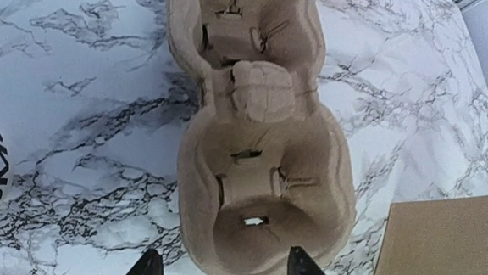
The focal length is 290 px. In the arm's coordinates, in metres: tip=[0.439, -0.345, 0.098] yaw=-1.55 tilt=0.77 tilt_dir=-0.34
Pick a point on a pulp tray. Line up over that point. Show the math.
Pulp tray: at (255, 124)
Going straight down, the gripper lands at: (199, 244)
Offset right in the image ≈ 0.032 m
Offset up in the image ≈ 0.062 m
Image right, in the arm's axes = (cos(yaw), sin(yaw)) = (cos(-1.55), sin(-1.55)) = (0.021, -1.000)
Image up, in the arm's axes = (-sin(yaw), cos(yaw)) = (1.000, 0.021)
Move = offset right × image right + offset up × image up = 0.032 × (0.021, -1.000) + 0.062 × (1.000, 0.021) = (0.063, -0.031) m
Goal = tip + move = (0.439, -0.345) + (0.063, -0.031) = (0.502, -0.376) m
Length of the move = √(0.063² + (-0.031)²) = 0.070 m
Already lined up (within 0.02 m)? 0.070 ≥ 0.02, so no
